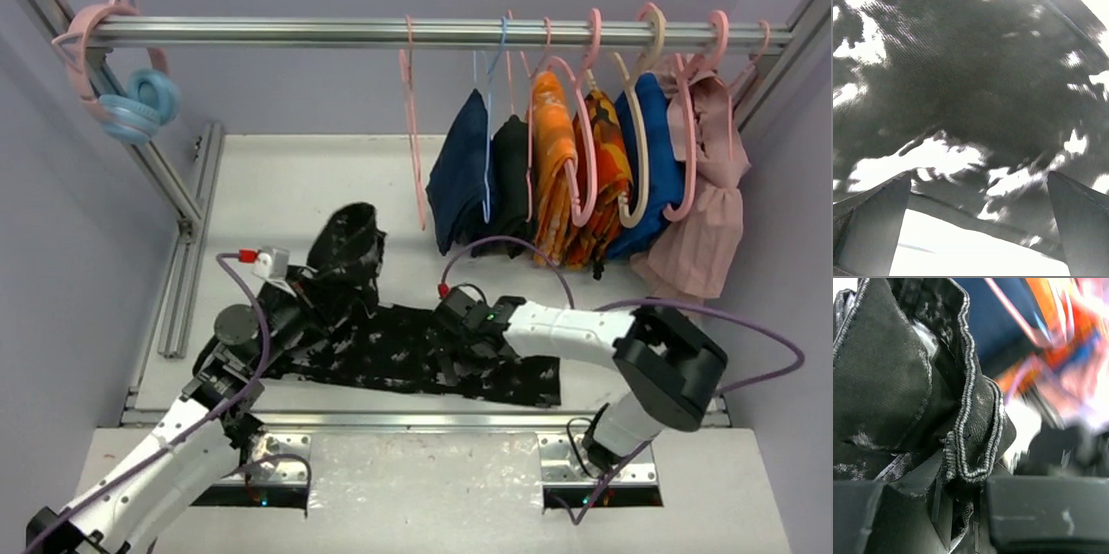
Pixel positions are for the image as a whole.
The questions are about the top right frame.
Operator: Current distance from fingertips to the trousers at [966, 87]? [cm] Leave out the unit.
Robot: 5.7
